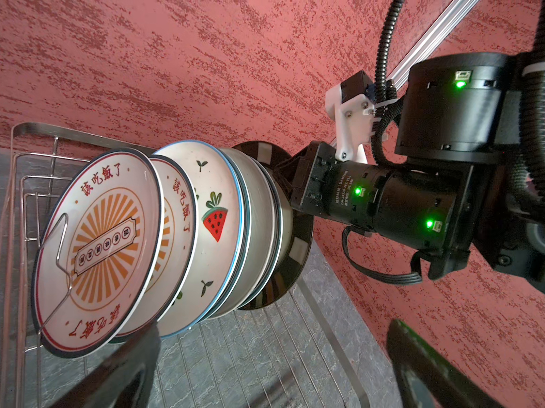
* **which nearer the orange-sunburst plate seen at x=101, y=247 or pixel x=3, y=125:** the orange-sunburst plate seen at x=101, y=247
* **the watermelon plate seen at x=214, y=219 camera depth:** 24.6 cm
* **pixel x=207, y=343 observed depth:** 32.1 cm
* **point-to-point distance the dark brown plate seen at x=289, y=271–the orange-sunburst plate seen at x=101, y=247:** 20.0 cm
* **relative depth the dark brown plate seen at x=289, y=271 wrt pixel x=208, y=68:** -9.8 cm
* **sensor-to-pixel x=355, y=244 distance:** 70.3 cm
